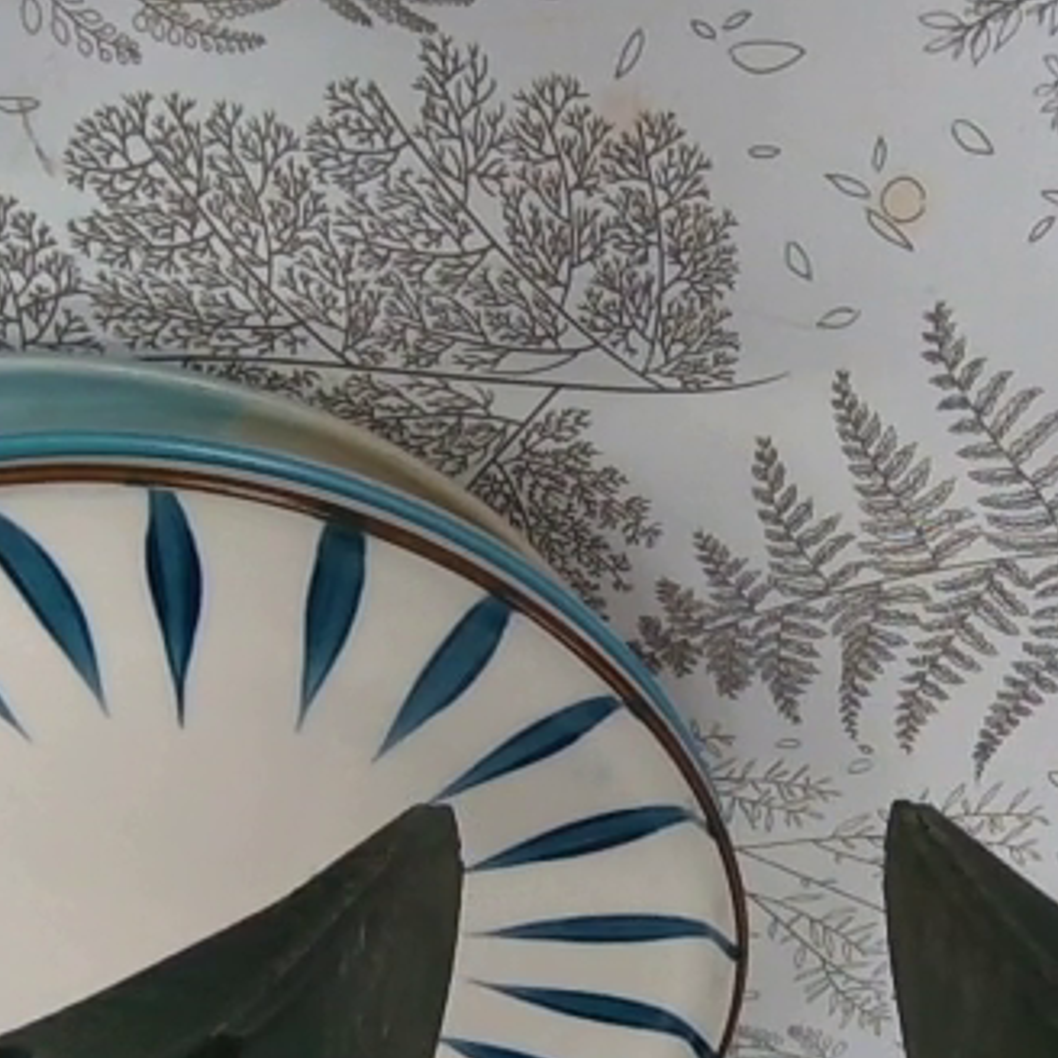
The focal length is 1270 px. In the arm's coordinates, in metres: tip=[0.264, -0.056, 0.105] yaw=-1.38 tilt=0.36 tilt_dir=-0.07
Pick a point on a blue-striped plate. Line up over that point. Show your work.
Blue-striped plate: pixel (11, 727)
Going straight down, the gripper lands at: (625, 514)
Gap right in the image ~ -0.106 m
Gap up in the image ~ -0.022 m
Image right, in the arm's axes = (cos(yaw), sin(yaw)) = (cos(-1.38), sin(-1.38)) = (0.190, -0.982)
Image up, in the arm's axes = (-sin(yaw), cos(yaw)) = (0.982, 0.190)
Move = gap right * image right + gap up * image up = -0.106 * (0.190, -0.982) + (-0.022) * (0.982, 0.190) = (-0.042, 0.100) m
Target = tip + move = (0.264, -0.056) + (-0.042, 0.100) = (0.222, 0.044) m
Length of the move = sqrt((-0.042)**2 + 0.100**2) = 0.108 m
Lined up before the move (within 0.02 m)? 0.108 >= 0.02, so no
